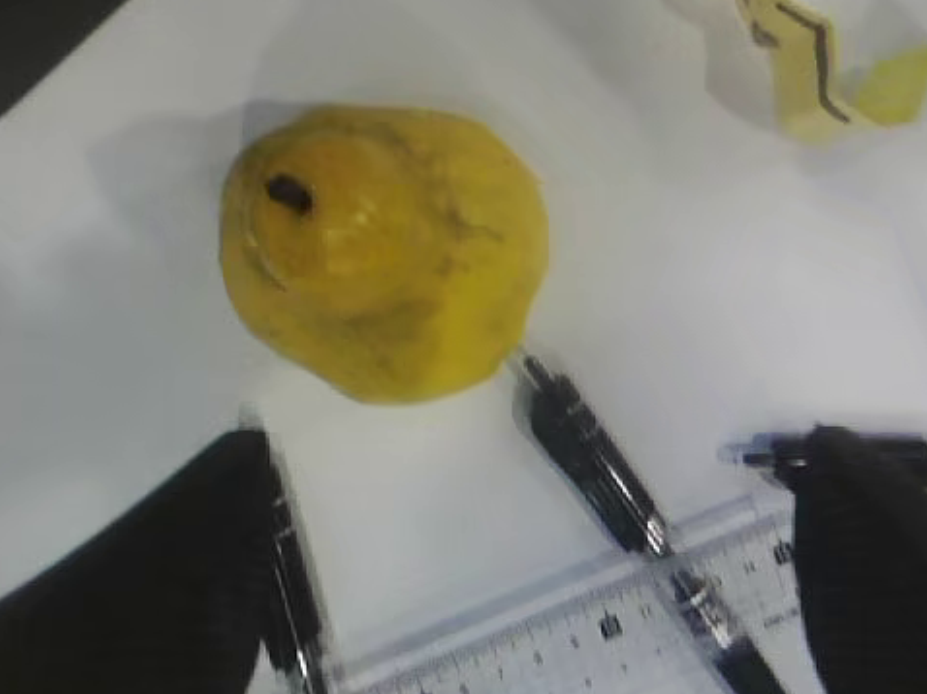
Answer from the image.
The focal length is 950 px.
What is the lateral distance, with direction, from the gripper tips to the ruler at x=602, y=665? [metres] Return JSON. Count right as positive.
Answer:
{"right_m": 0.019}
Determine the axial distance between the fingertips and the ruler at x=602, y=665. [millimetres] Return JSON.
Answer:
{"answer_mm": 95}
